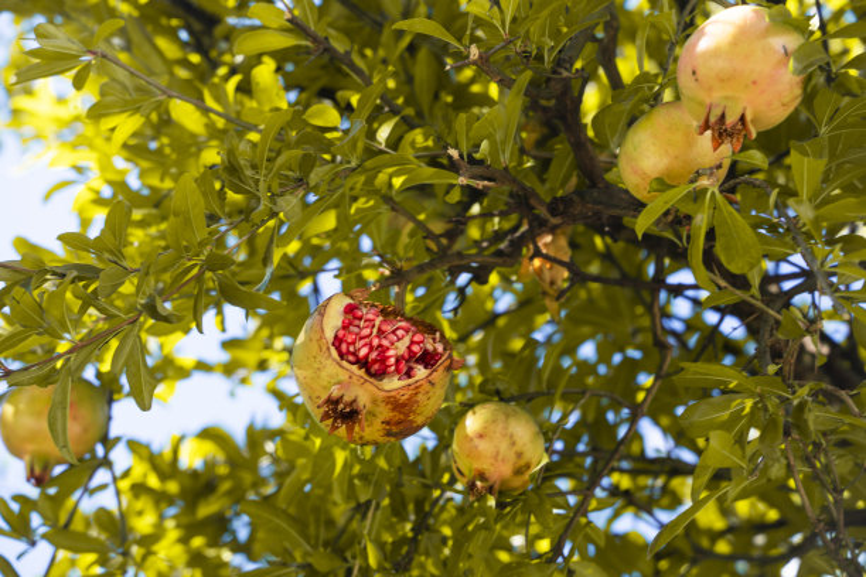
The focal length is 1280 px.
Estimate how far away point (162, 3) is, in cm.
121.7
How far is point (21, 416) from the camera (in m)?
1.006
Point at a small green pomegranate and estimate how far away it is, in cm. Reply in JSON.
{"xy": [670, 152], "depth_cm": 74.2}
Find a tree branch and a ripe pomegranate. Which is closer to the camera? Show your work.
Tree branch: pixel (633, 424), depth ~ 88.8 cm
Ripe pomegranate: pixel (371, 369), depth ~ 76.4 cm
Compare the depths: 76.4 < 88.8
Closer: ripe pomegranate
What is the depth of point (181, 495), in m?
1.258
